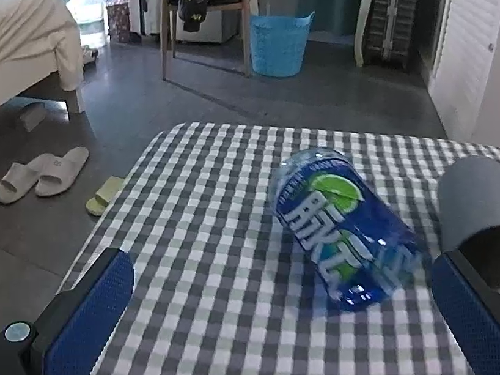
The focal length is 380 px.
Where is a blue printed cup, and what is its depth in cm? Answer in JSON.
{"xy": [345, 237], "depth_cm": 21.4}
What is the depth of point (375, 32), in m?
2.213
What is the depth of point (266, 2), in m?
2.574
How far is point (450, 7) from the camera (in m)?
1.698
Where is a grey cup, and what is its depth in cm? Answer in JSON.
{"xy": [485, 218], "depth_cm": 22.4}
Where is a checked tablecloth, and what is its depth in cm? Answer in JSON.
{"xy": [235, 371], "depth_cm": 19.1}
